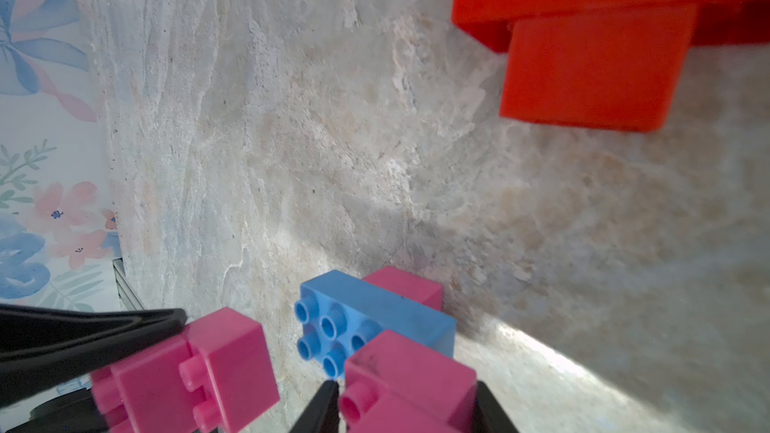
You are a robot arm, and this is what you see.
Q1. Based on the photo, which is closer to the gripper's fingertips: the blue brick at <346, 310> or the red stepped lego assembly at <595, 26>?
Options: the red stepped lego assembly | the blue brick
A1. the blue brick

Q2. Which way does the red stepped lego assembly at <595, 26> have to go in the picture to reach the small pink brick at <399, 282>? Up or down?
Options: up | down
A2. down

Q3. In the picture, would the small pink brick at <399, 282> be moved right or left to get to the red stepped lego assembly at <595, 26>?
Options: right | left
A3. right

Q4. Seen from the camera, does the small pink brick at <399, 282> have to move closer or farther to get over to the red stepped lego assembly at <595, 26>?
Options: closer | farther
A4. closer

